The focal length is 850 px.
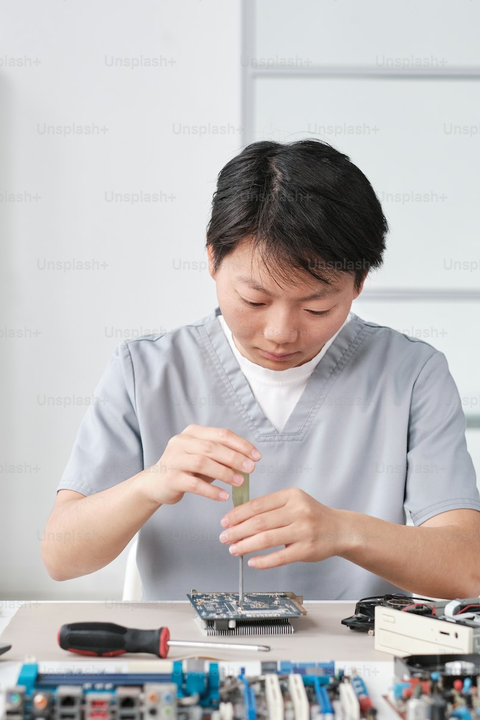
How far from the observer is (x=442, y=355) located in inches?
61.5

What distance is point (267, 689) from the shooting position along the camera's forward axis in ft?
2.52

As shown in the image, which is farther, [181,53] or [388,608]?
[181,53]

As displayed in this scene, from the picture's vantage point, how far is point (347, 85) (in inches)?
114

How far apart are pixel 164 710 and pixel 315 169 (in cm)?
81

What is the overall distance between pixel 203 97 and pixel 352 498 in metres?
2.30

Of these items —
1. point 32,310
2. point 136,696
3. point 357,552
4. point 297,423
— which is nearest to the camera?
point 136,696

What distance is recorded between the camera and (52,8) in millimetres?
3341

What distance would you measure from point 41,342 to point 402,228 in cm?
150

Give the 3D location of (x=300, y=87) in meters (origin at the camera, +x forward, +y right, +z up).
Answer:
(2.89, 0.21, 0.93)

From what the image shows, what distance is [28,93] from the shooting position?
336 centimetres

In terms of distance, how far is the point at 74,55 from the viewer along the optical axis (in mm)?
3358

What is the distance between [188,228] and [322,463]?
207cm

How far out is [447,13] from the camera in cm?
289

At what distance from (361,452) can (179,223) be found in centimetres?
208

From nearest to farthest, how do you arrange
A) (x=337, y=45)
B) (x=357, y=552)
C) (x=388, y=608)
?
(x=388, y=608) < (x=357, y=552) < (x=337, y=45)

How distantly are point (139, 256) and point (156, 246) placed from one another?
8 centimetres

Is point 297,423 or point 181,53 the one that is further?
point 181,53

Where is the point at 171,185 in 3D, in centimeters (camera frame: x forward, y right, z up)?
(339, -27, 70)

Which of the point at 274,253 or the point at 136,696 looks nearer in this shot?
the point at 136,696

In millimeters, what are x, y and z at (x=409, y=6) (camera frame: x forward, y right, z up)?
(2883, 579, 1203)

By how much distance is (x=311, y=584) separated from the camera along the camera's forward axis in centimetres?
142

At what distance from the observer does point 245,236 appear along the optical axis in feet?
4.10
